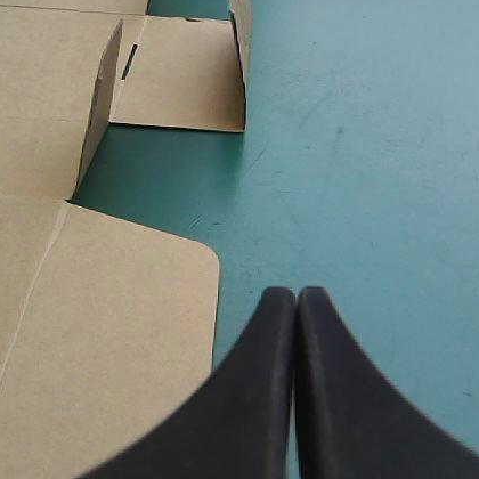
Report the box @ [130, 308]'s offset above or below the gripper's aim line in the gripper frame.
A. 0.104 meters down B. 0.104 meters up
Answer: A
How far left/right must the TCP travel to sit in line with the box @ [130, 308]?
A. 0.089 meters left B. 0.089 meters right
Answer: A
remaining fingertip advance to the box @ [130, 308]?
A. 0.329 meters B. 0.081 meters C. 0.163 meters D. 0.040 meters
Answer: C
